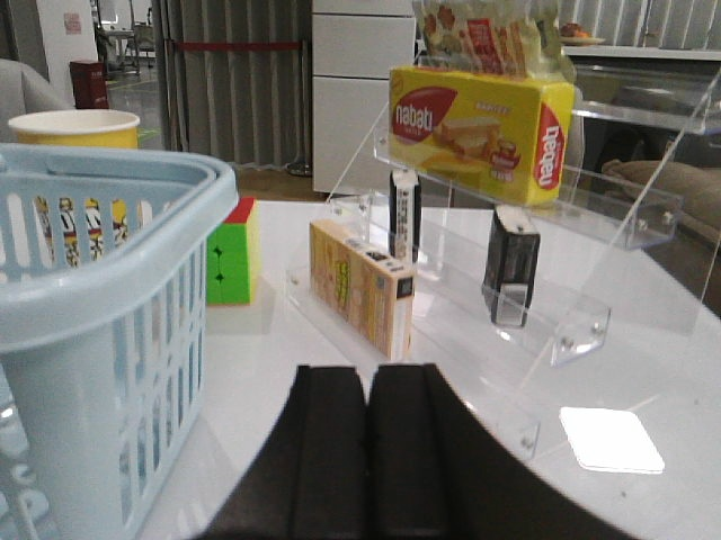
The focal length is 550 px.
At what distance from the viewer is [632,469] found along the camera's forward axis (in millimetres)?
384

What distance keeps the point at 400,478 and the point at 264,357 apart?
0.43 m

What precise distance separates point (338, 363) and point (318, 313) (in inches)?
3.67

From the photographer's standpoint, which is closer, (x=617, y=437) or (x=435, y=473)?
(x=435, y=473)

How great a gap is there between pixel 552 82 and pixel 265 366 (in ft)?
1.08

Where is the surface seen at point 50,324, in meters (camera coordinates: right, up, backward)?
(-0.111, -0.025, -0.203)

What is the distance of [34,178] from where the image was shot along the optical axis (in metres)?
0.39

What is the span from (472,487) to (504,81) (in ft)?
1.35

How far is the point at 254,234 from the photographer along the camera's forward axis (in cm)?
60.7

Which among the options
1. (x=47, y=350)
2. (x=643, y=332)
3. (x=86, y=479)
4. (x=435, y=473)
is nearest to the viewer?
(x=435, y=473)

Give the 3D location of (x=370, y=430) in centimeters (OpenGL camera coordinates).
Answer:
(0.2, -3.0, -9.5)

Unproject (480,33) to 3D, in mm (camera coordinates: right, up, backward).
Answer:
(109, 197, -491)

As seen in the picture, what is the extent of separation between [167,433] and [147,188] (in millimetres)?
165

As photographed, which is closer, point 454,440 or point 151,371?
point 454,440

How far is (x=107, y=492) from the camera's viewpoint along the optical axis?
277 mm

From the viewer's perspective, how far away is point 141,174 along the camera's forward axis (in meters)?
0.39

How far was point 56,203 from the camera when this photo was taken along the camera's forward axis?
0.40 m

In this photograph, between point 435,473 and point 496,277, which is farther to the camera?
point 496,277

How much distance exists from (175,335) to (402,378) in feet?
0.82

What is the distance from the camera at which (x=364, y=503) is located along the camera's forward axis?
0.08 m

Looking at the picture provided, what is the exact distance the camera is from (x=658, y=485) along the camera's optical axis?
372 millimetres

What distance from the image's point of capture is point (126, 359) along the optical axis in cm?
25.7

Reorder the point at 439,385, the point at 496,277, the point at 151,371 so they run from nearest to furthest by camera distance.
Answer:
the point at 439,385, the point at 151,371, the point at 496,277
